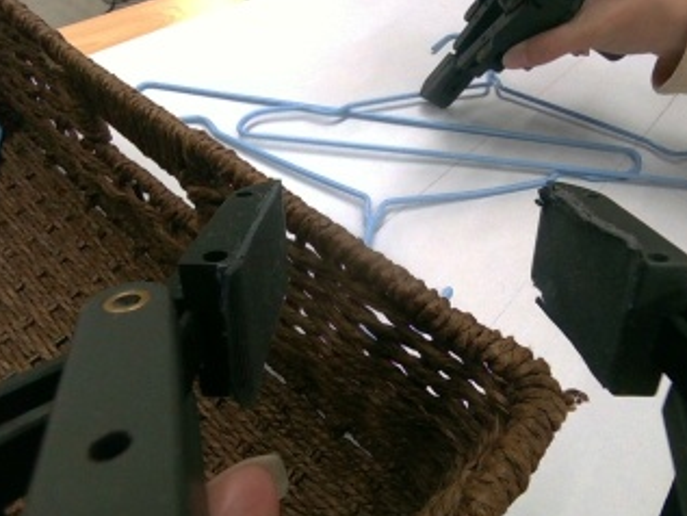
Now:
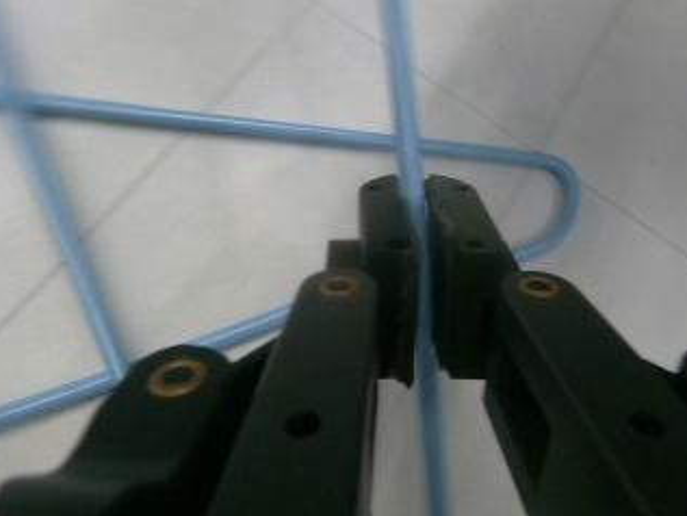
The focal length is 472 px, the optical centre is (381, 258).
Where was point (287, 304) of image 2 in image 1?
[521, 196]
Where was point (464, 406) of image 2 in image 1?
hidden
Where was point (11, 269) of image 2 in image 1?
[427, 174]
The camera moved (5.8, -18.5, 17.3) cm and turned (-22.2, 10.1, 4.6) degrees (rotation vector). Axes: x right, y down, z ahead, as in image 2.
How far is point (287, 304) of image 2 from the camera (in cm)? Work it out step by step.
Match in image 1: (521, 196)
Lens distortion: small
Without the rotation = (521, 196) rotated by (22.2, -10.1, -4.6) degrees = (433, -14)
Disparity in y = -14 - 304 = -318 px
Pixels from centre = -14 - 258 = -272 px
Depth = (focal length × move down - pixels from centre × move ahead) / disparity = (472 × (-18.5) - (-272) × 17.3) / (-318) = (-8732 - (-4705.6)) / (-318) = -4026.4 / (-318) = 12.7 cm
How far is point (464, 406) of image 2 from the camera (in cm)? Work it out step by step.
Match in image 1: hidden, so can't triangulate
Depth by eye ≈ 12.9 cm
